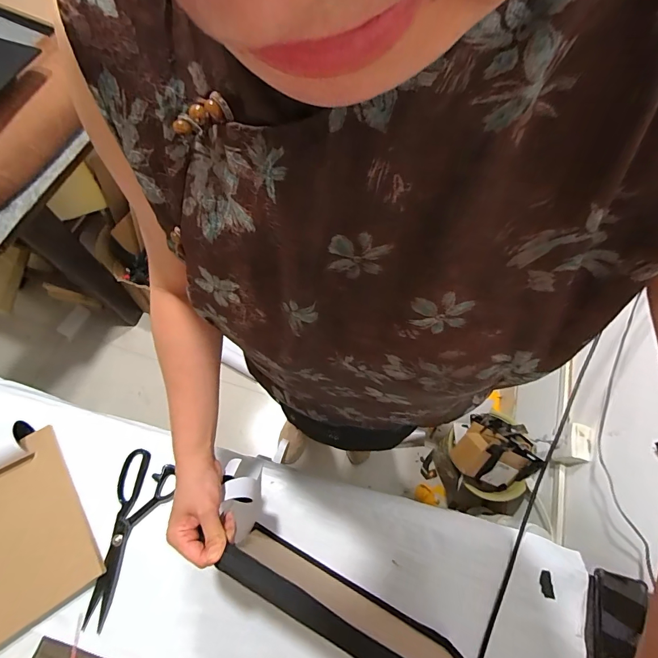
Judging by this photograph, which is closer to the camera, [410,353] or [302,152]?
[302,152]

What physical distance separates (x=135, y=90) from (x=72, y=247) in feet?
3.967

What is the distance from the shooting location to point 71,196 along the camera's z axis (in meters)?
1.066

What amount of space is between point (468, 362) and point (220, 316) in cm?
18.3

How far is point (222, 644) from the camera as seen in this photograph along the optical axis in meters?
0.543

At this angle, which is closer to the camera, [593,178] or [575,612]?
[593,178]

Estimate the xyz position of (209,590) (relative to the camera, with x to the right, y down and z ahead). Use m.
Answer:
(-0.185, 0.405, 0.570)

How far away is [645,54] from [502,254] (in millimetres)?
84

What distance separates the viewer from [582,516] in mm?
852

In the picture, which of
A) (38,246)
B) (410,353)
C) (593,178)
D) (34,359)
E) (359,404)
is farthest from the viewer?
(34,359)

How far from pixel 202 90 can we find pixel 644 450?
3.139ft

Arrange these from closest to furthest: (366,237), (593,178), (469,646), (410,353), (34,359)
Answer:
1. (593,178)
2. (366,237)
3. (410,353)
4. (469,646)
5. (34,359)

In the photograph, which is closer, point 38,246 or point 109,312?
point 38,246

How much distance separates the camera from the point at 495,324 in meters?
0.214

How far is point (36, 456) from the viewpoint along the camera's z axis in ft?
2.052

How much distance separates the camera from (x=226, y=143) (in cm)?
19.0

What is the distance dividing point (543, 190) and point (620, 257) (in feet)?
0.160

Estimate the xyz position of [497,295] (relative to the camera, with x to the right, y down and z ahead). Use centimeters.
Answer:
(9.2, -1.8, 20.0)

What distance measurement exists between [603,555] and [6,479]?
3.701 ft

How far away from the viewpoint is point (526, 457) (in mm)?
1098

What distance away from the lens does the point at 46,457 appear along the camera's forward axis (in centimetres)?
63.5

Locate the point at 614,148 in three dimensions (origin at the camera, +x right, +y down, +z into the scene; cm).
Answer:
(10.7, -6.7, 13.8)

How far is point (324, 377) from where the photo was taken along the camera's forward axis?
32.1cm
